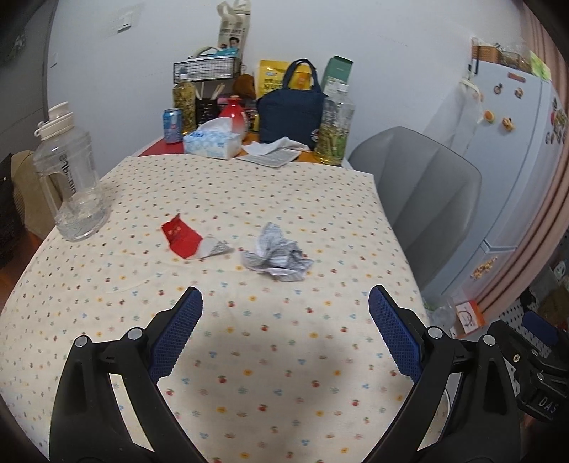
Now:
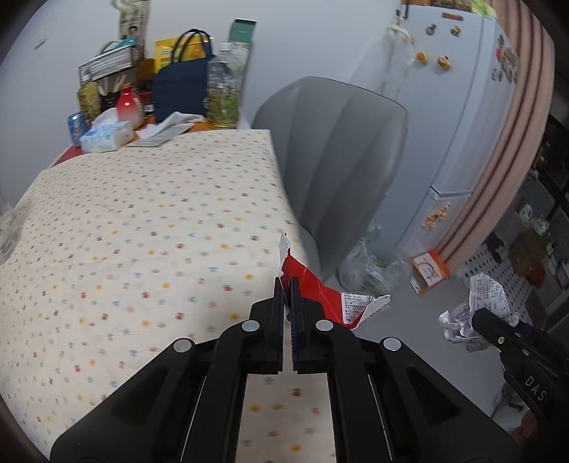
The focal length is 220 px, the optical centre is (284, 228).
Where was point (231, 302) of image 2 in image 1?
hidden
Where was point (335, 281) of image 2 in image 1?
hidden
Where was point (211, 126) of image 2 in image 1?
[316, 158]
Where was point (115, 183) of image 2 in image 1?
[240, 195]
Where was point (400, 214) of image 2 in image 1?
[453, 263]
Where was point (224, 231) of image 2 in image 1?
[365, 263]
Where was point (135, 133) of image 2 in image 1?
[241, 146]
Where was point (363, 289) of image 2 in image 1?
hidden
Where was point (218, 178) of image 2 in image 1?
[346, 215]
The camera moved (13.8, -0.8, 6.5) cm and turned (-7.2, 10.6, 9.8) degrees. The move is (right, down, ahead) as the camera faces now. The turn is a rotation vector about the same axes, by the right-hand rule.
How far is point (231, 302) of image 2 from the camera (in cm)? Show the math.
In image 1: hidden, so can't triangulate
Depth ≈ 19.7 cm
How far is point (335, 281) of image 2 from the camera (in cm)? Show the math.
In image 1: hidden, so can't triangulate
Depth ≈ 107.7 cm
